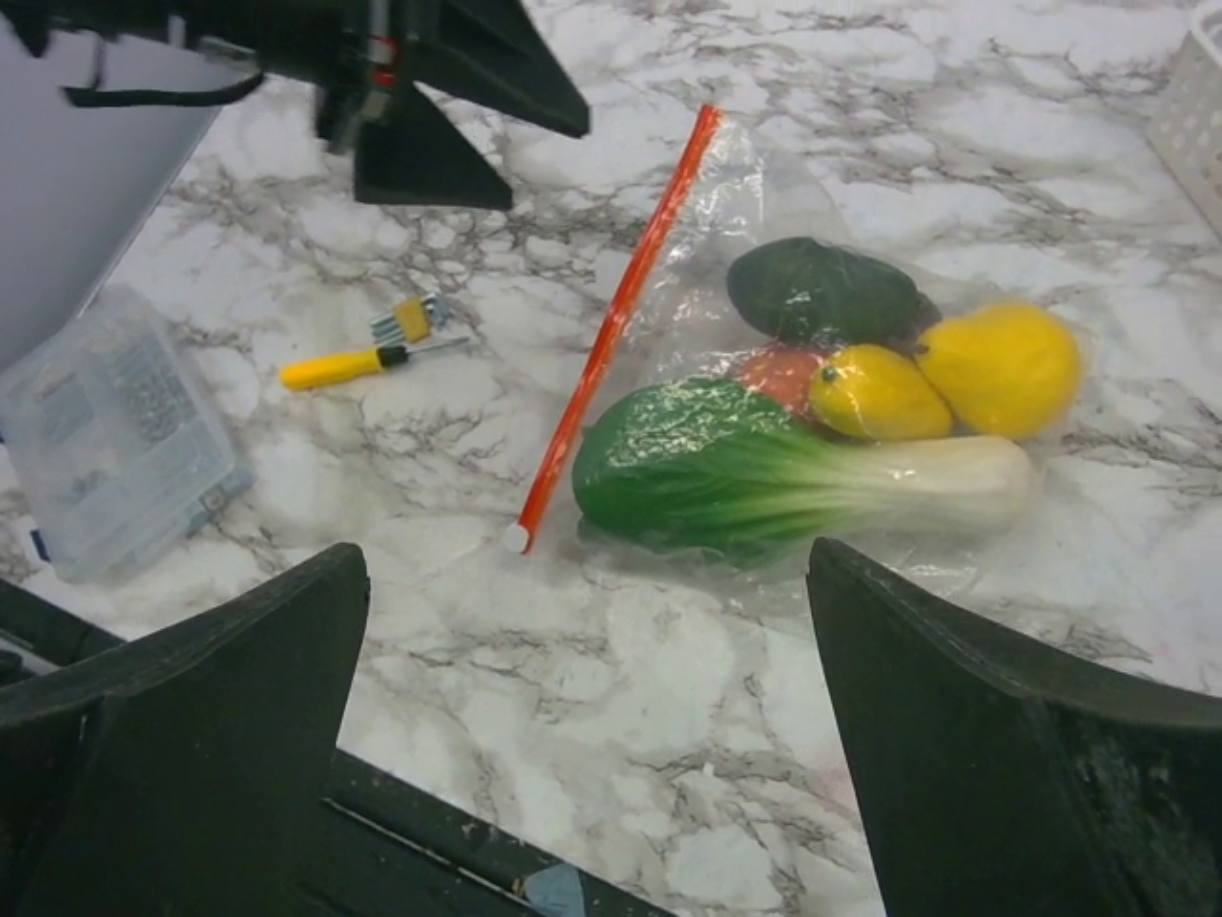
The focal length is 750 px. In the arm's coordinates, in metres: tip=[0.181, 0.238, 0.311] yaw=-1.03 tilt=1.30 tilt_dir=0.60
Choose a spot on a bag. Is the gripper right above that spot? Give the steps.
Bag: at (787, 386)
Going straight down, the gripper lands at: (725, 713)
Gap right in the image ≈ 0.052 m
Gap up in the image ≈ 0.150 m
Image right, in the arm's axes = (cos(yaw), sin(yaw)) = (cos(-1.03), sin(-1.03)) = (0.515, -0.857)
Image up, in the arm's axes = (-sin(yaw), cos(yaw)) = (0.857, 0.515)
Move = gap right · image right + gap up · image up = 0.052 · (0.515, -0.857) + 0.150 · (0.857, 0.515) = (0.155, 0.033) m
Goal = tip + move = (0.181, 0.238) + (0.155, 0.033) = (0.336, 0.271) m
Distance to move = √(0.155² + 0.033²) = 0.158 m
Lined up (within 0.02 m)? 0.158 ≥ 0.02, so no
